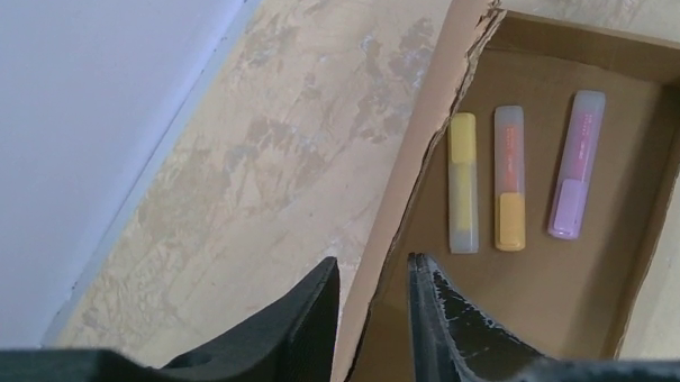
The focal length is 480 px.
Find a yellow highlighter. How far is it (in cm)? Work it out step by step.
Position in the image: (462, 133)
Edges: (460, 114), (464, 253)
Apparent span = sqrt((464 - 460)^2 + (253 - 114)^2) = 139 px
Physical span ≈ 11.7 cm
Depth = focal length * physical span / apparent span = 480 * 11.7 / 139 = 40.4 cm
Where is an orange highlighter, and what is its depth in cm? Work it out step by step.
Position in the image: (508, 114)
Edges: (508, 106), (511, 250)
Apparent span = sqrt((511 - 508)^2 + (250 - 106)^2) = 144 px
Physical span ≈ 12.0 cm
Depth = focal length * physical span / apparent span = 480 * 12.0 / 144 = 40.0 cm
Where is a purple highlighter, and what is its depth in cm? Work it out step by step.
Position in the image: (574, 173)
Edges: (562, 238), (591, 91)
Apparent span = sqrt((591 - 562)^2 + (238 - 91)^2) = 150 px
Physical span ≈ 12.1 cm
Depth = focal length * physical span / apparent span = 480 * 12.1 / 150 = 38.7 cm
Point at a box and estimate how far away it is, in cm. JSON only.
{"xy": [558, 290], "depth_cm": 37.6}
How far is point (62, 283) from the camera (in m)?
0.54
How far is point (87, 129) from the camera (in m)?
0.48
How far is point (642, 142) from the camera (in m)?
0.38
